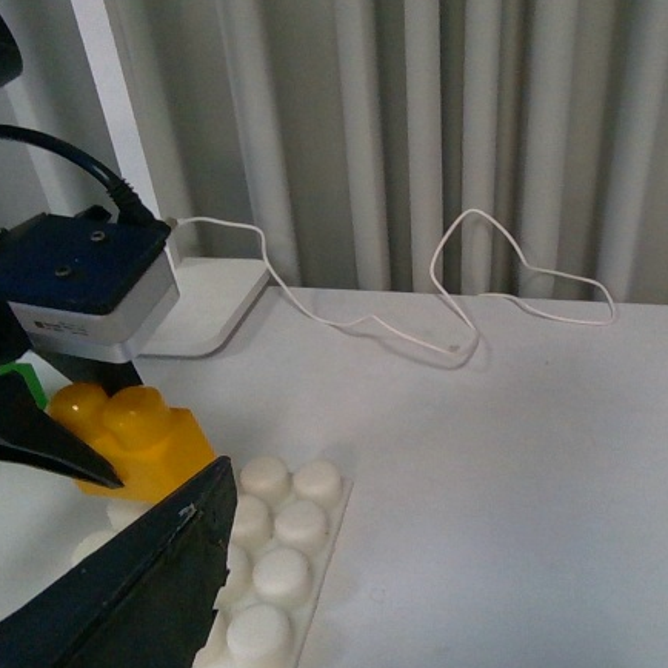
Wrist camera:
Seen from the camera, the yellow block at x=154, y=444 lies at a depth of 269 millimeters.
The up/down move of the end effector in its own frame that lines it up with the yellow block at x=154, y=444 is 107 millimeters down.
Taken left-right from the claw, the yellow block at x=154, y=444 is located 127 millimeters left.
